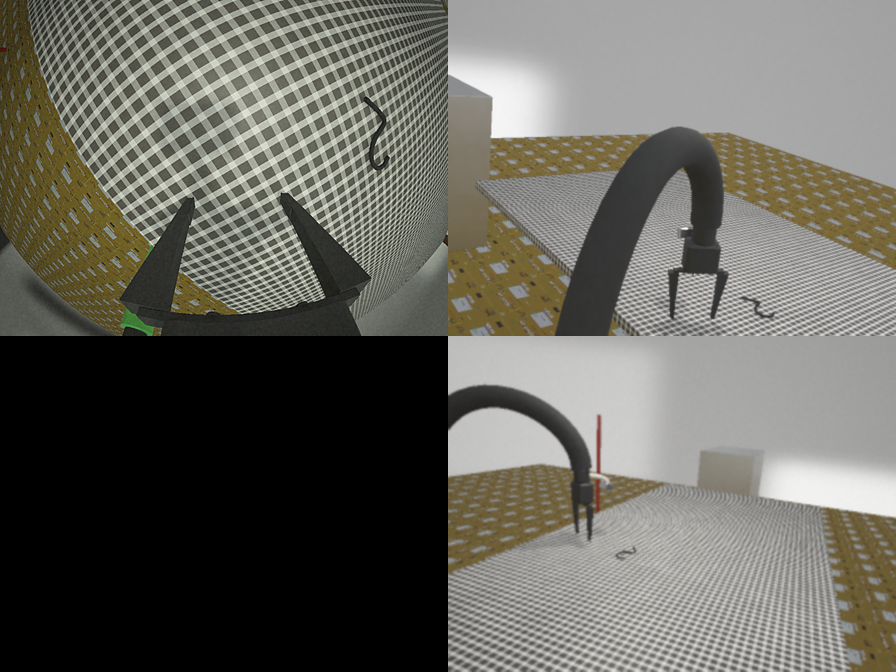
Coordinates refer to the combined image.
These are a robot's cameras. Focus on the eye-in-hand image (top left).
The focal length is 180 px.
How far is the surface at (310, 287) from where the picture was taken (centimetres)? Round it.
24 centimetres
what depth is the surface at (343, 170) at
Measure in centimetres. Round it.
17 centimetres
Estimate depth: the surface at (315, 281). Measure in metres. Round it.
0.23 metres
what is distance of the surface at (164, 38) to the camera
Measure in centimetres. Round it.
12 centimetres
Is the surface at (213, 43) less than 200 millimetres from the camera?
Yes
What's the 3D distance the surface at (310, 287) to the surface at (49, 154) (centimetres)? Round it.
163 centimetres
